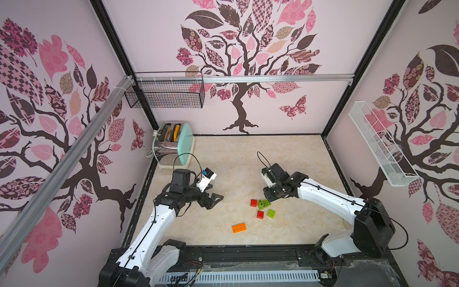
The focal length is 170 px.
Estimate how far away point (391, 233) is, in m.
0.450
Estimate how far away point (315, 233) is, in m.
0.826
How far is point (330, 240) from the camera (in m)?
0.604
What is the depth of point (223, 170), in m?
1.058
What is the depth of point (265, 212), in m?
0.887
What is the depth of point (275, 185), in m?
0.726
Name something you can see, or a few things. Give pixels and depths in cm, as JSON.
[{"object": "white wire shelf", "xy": [377, 142], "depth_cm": 82.1}, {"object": "orange long lego brick", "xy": [239, 227], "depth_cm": 83.0}, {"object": "black base rail", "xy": [321, 257], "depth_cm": 65.2}, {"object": "red lego brick", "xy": [260, 214], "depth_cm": 85.9}, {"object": "small green lego brick", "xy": [271, 213], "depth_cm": 86.6}]
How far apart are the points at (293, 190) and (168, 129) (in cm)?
78.2
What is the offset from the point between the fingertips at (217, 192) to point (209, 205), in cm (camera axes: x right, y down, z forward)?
-2.2, 2.8, -9.4
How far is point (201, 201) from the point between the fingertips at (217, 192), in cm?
10.2
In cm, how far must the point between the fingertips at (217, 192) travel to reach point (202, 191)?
10.6
